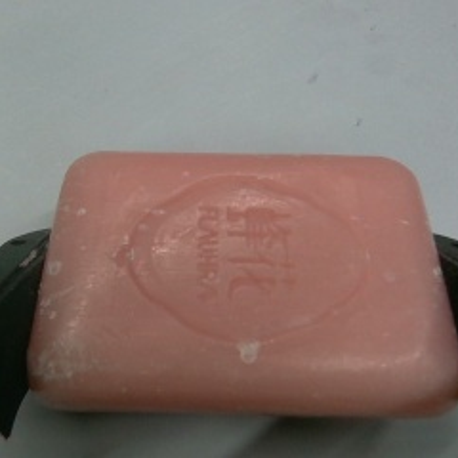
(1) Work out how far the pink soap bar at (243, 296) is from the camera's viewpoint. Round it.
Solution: 7 centimetres
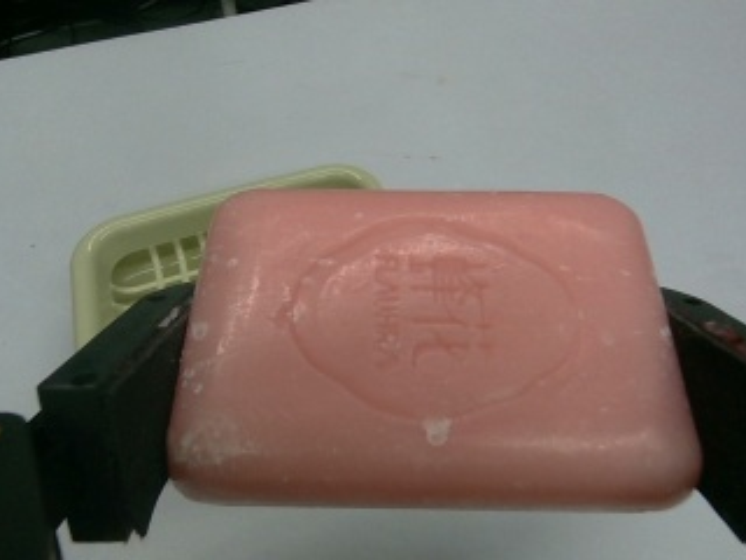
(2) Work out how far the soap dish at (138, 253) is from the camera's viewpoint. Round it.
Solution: 20 centimetres
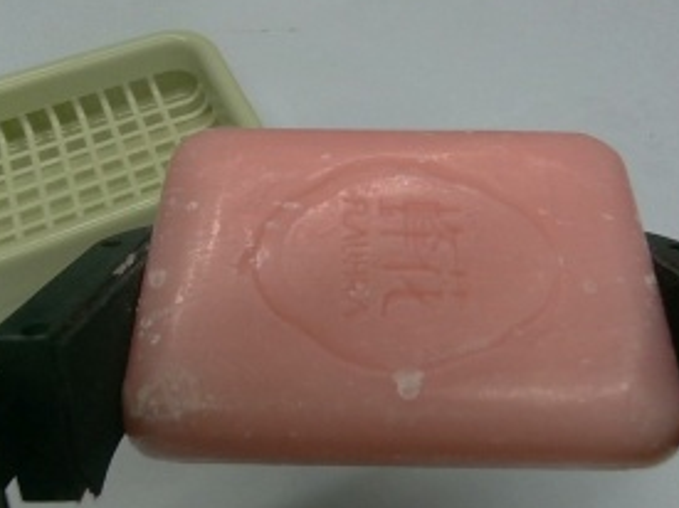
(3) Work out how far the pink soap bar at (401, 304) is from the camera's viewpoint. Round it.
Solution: 7 centimetres
